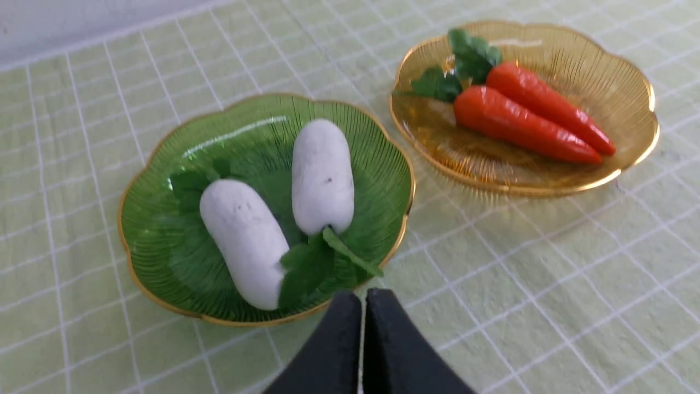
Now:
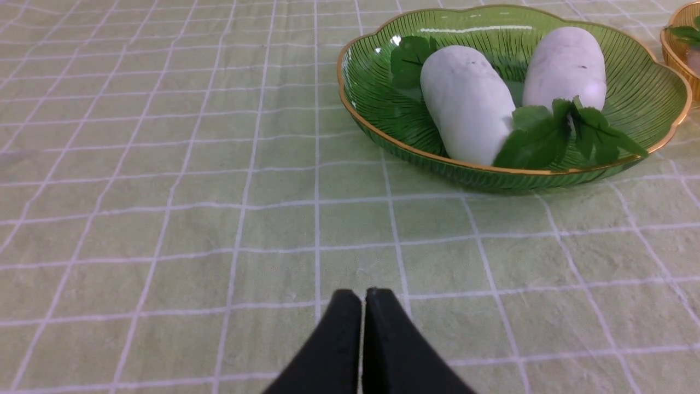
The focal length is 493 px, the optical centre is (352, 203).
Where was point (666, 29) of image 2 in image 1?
[392, 95]
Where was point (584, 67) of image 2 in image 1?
[330, 179]
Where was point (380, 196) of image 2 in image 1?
[196, 355]
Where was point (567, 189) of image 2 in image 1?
[345, 288]
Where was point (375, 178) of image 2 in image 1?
[187, 334]
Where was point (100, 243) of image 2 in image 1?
out of view
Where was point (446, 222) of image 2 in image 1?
[257, 363]
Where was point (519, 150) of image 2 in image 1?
[295, 283]
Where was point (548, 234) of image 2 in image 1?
hidden
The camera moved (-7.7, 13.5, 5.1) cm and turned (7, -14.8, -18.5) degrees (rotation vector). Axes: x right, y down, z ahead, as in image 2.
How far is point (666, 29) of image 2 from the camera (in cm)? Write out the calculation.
Match in image 1: (392, 95)
Lens distortion: small
Without the rotation = (392, 95) rotated by (-7, 14.8, 18.5) degrees = (547, 191)
Shift in y = 191 − 29 = 162 px
Pixels from centre = 191 − 203 = -12 px
Depth = (focal length × move down − pixels from centre × move ahead) / shift = (493 × 13.5 − (-12) × 5.1) / 162 = (6655.5 − (-61.2)) / 162 = 6716.7 / 162 = 41.5 cm
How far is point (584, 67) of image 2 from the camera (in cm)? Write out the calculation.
Match in image 1: (330, 179)
Lens distortion: small
Without the rotation = (330, 179) rotated by (-7, 14.8, 18.5) degrees = (456, 254)
Shift in y = 254 − 67 = 187 px
Pixels from centre = 254 − 203 = 51 px
Depth = (focal length × move down − pixels from centre × move ahead) / shift = (493 × 13.5 − 51 × 5.1) / 187 = (6655.5 − 260.1) / 187 = 6395.4 / 187 = 34.2 cm
